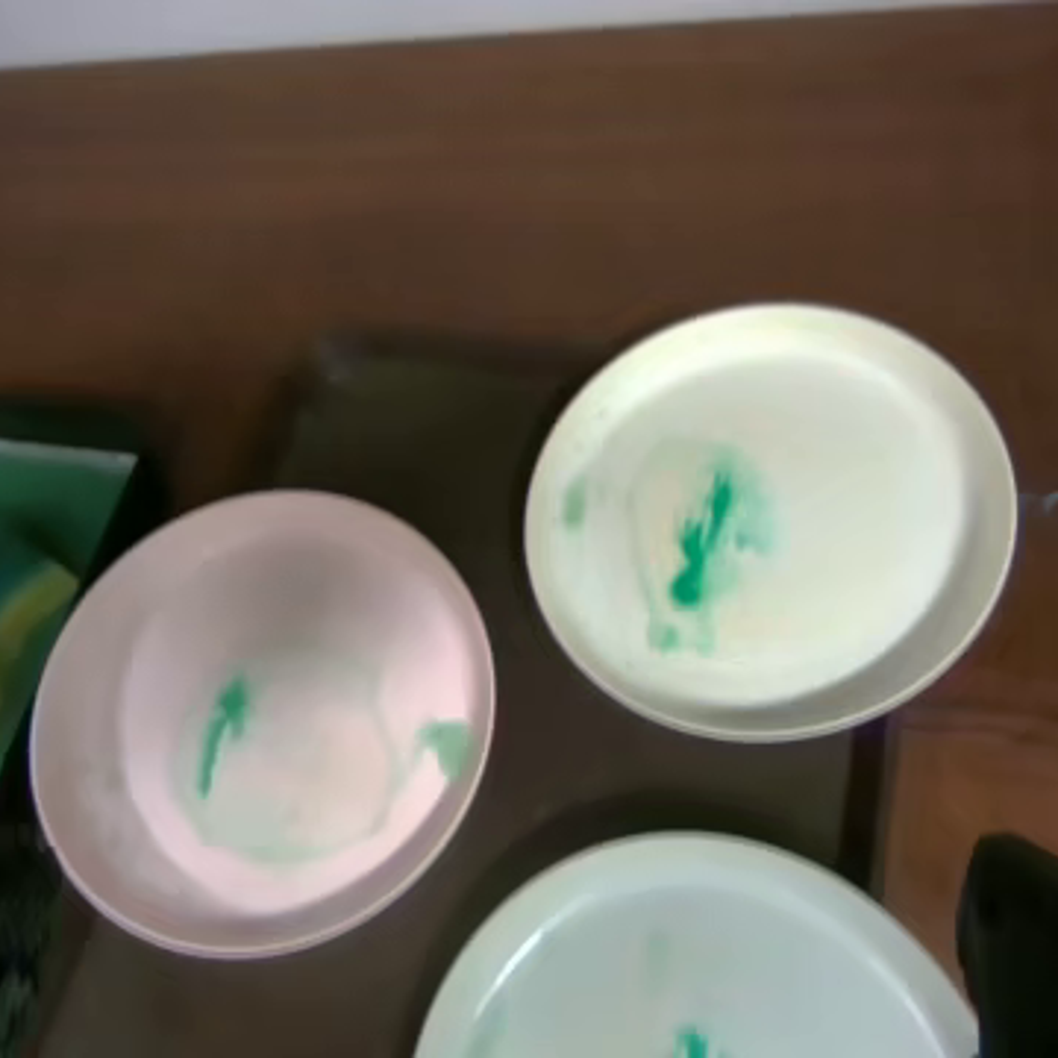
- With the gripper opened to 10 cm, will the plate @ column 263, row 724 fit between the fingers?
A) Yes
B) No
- B
